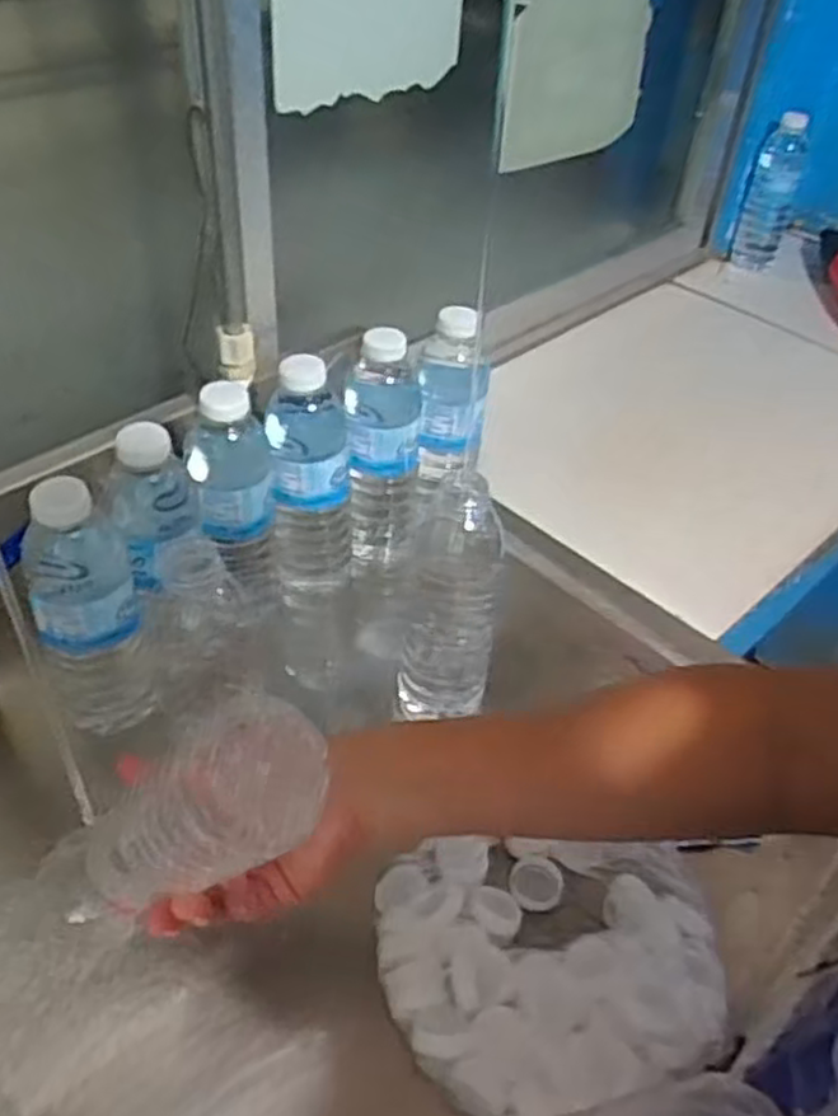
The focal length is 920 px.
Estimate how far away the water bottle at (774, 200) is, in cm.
128.3
